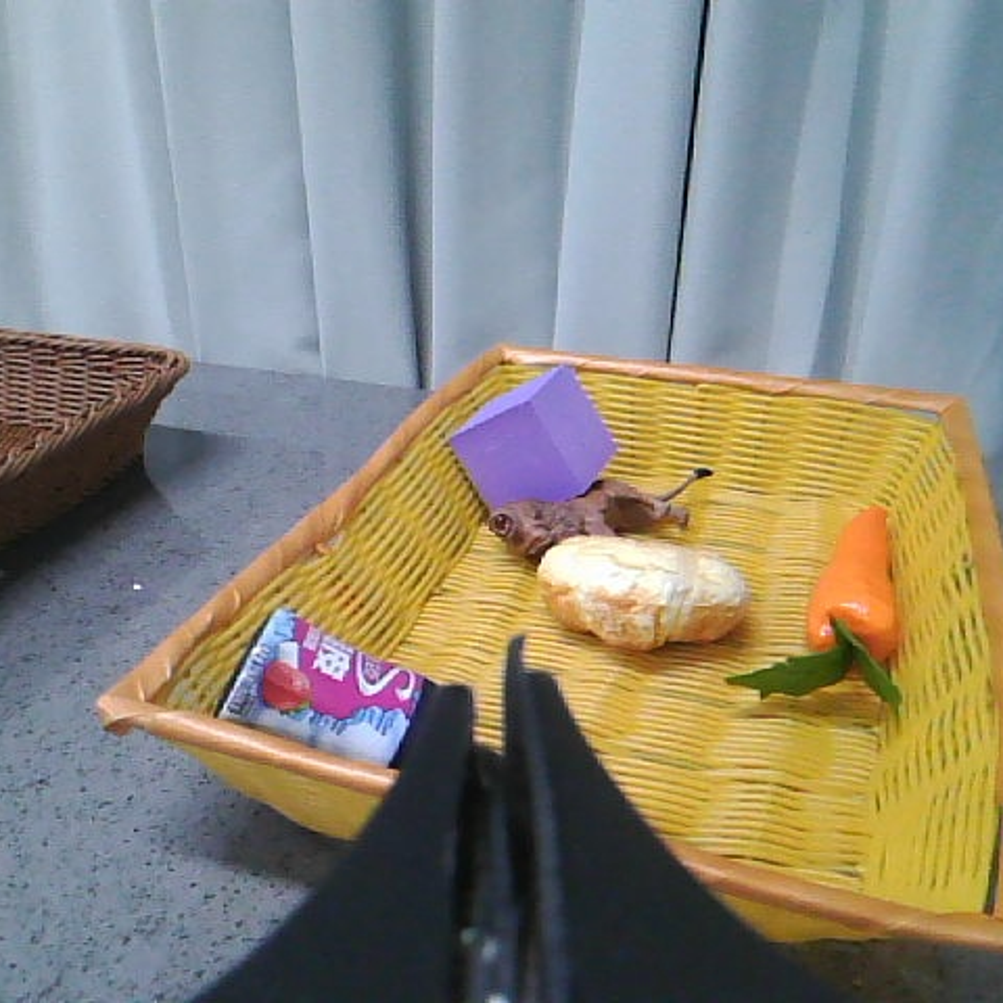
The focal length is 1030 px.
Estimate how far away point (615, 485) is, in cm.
57.2
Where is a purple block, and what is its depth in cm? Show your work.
Position in the image: (531, 439)
Opposite edges: (475, 481), (597, 412)
Size in pixels = √((597 − 475)² + (481 − 412)²) = 140 px
Physical size ≈ 7.9 cm
Depth = focal length × physical size / size in pixels = 1030 × 7.9 / 140 = 58.1 cm
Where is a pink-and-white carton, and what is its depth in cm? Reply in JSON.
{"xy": [329, 686], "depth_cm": 35.6}
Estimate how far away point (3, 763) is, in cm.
41.6
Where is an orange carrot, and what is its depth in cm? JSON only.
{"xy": [855, 588], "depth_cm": 45.9}
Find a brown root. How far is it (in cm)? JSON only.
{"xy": [579, 517], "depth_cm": 53.5}
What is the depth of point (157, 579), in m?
0.548
